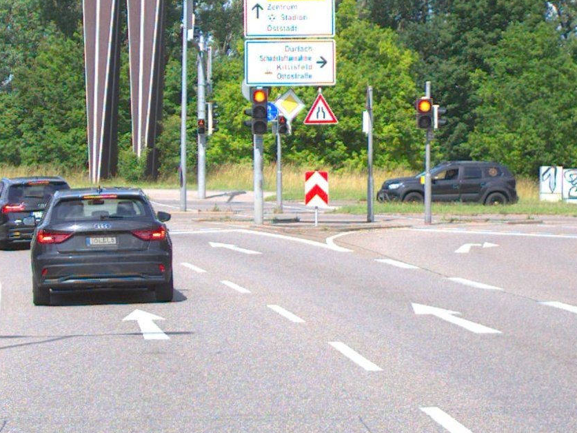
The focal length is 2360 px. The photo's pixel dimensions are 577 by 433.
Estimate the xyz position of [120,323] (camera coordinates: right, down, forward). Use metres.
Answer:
(-1.76, 1.10, 24.63)

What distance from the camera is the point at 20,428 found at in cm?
1461

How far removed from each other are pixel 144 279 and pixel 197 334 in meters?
5.40

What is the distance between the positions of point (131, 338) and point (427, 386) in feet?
18.9

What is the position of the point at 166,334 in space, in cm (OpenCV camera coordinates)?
(-117, 113, 2269)

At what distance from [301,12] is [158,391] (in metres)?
41.3

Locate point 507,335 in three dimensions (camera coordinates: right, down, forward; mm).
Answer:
(2064, 1112, 22352)

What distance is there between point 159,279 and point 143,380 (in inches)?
400

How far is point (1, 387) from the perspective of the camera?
17244 mm

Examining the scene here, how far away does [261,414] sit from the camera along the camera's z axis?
15397mm

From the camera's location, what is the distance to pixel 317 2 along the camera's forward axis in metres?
57.8

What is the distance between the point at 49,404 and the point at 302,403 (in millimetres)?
1742

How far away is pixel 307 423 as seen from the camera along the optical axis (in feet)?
48.8

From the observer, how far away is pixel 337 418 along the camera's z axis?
50.0ft

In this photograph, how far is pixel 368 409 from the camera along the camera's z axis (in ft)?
51.3

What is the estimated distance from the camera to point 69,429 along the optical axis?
48.2ft

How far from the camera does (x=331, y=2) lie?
57.8 metres
